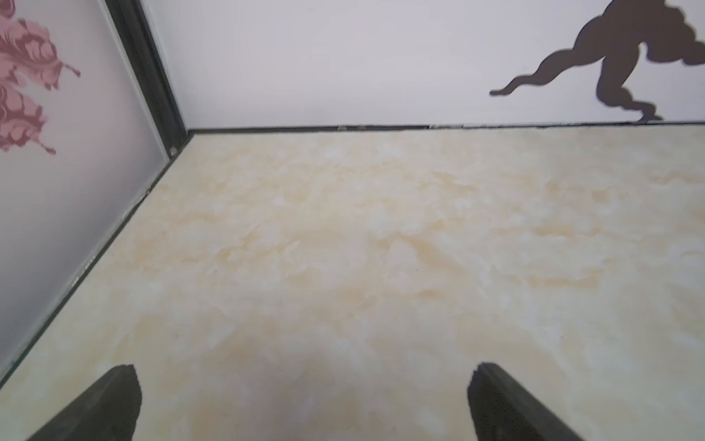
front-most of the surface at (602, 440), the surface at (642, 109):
The surface at (602, 440).
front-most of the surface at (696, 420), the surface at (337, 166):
The surface at (696, 420).
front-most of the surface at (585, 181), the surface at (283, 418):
The surface at (283, 418).
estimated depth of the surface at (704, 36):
42.4 cm.
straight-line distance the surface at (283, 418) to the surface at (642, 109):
52.1 cm.
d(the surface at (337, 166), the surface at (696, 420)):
31.8 cm.
